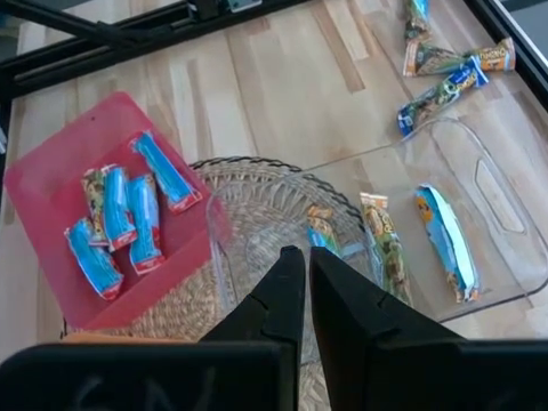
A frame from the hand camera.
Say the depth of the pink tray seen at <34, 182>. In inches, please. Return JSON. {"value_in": 19.2}
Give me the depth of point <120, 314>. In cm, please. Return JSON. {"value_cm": 38.0}
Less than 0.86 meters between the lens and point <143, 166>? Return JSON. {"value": true}
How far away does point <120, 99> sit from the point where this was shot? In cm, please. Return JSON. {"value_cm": 48.5}
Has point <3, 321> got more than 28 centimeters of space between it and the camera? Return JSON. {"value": true}
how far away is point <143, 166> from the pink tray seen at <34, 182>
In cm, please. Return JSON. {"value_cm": 14.5}
